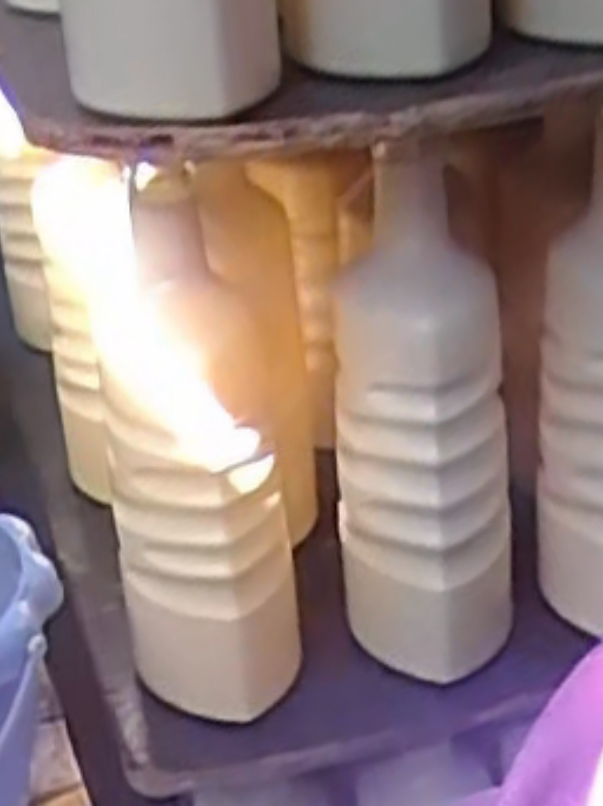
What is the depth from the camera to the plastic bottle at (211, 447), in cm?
59.3
